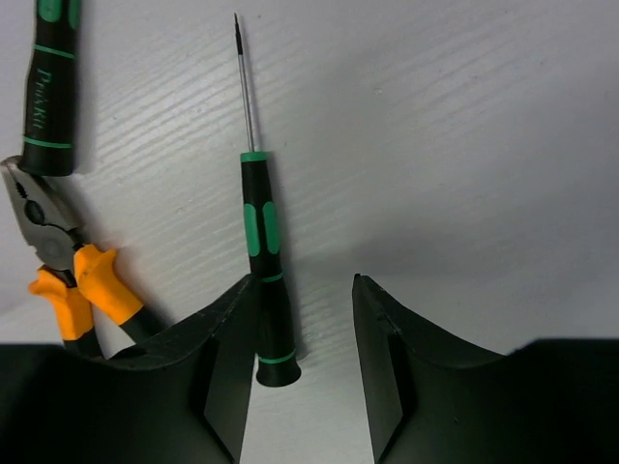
Based on this photo, what's the distance between pixel (x=596, y=333) and the black-and-green screwdriver at (x=263, y=232)? Tell me briefly.
About 13.6 cm.

Is pixel (x=362, y=39) further back in the scene than pixel (x=30, y=230)? (yes/no)
No.

Using depth, how far is pixel (x=30, y=230) from pixel (x=182, y=19)? Tell me briefly.
Straight line: 11.1 cm.

Tell me the distance between pixel (x=207, y=15) and pixel (x=408, y=246). Tell me briefly.
Roughly 11.6 cm in a straight line.

From this vantage point, how far off is the black-and-green screwdriver at (x=263, y=232)? Tell me briefly.
Roughly 14.8 cm from the viewpoint.

